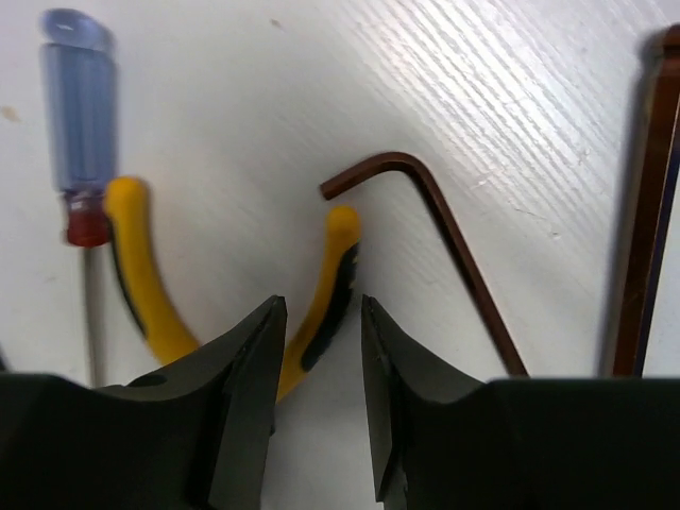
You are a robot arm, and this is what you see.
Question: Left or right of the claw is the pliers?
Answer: left

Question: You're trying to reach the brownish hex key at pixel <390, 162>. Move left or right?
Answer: right

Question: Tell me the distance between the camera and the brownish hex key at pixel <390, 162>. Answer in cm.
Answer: 13.4 centimetres

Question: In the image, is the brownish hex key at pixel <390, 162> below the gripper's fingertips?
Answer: no

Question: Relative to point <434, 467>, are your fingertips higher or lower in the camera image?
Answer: higher

